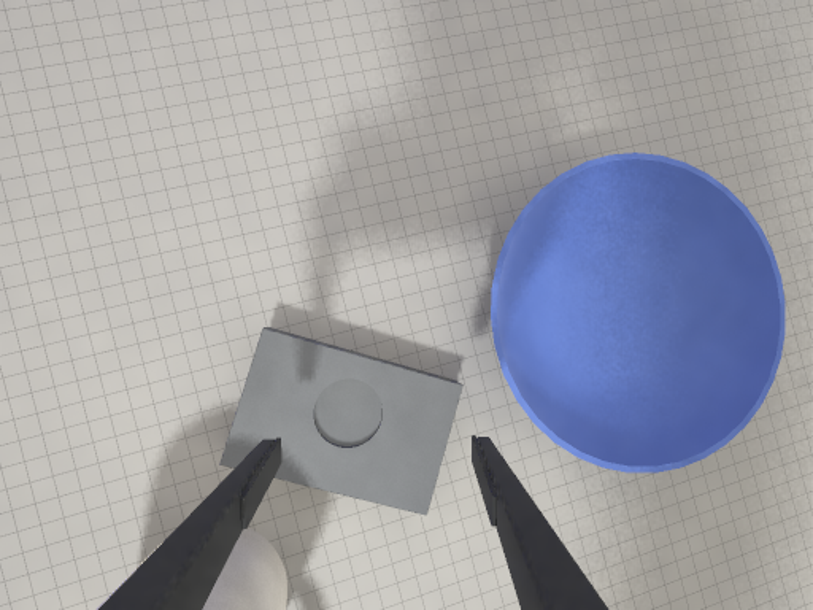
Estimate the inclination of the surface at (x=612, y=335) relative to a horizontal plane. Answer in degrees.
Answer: About 0 degrees.
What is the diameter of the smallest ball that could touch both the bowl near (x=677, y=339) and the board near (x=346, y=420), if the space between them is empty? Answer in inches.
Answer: About 0.9 in.
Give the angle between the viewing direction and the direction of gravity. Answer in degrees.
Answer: About 8 degrees.
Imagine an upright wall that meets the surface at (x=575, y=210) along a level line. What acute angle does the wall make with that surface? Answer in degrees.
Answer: About 48 degrees.
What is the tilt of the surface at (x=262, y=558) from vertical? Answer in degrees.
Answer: About 3 degrees.
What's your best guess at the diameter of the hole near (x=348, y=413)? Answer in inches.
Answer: About 1.3 in.
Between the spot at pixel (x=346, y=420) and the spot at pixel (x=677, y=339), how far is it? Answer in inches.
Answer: About 7.2 in.
